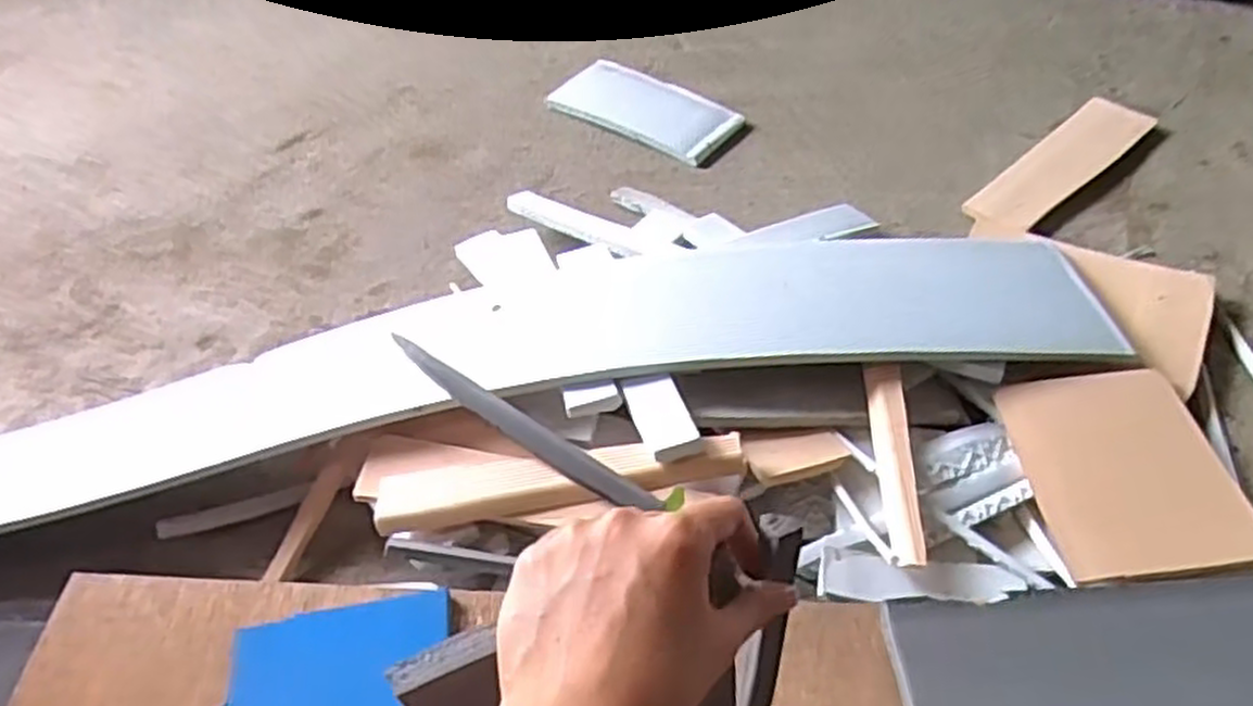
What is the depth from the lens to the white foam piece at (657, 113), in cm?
111.4
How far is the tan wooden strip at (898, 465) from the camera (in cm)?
67.5
